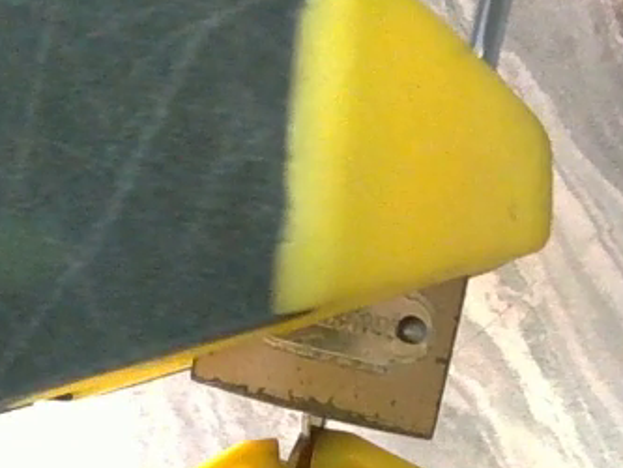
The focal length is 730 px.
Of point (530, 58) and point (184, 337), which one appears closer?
point (184, 337)

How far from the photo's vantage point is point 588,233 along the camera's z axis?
0.12 meters

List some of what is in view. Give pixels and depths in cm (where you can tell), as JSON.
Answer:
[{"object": "padlock", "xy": [348, 375], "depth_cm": 8.5}, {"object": "key", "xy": [298, 446]}]

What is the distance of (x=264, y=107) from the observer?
0.06 meters

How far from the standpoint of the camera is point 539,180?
0.264 feet

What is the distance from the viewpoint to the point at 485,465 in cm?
12.2

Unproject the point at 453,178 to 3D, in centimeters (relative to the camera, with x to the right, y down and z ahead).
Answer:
(1.3, -0.5, 7.0)

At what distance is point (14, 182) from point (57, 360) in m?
0.01

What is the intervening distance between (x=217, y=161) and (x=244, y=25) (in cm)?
1.2

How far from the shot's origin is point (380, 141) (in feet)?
0.21

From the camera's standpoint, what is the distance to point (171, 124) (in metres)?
0.06

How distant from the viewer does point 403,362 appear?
86 millimetres

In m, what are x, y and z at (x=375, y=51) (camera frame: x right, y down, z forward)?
(0.006, -0.016, 0.065)

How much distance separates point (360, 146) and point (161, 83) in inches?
0.71

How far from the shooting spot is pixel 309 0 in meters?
0.06

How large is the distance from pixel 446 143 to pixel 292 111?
16 millimetres

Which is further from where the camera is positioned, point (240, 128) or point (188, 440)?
point (188, 440)
